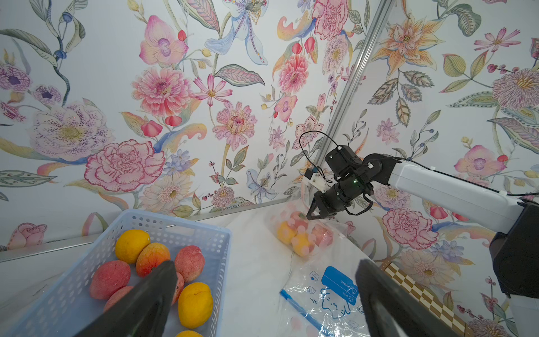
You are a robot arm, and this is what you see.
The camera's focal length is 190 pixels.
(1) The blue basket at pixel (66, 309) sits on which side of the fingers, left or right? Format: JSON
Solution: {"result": "left"}
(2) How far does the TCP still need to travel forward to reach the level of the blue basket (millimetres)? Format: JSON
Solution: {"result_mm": 109}
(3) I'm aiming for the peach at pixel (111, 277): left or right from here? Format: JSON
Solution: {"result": "left"}
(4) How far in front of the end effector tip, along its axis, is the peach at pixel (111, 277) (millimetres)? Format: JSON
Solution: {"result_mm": 148}
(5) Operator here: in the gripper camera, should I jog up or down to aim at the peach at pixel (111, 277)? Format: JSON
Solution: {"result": "down"}
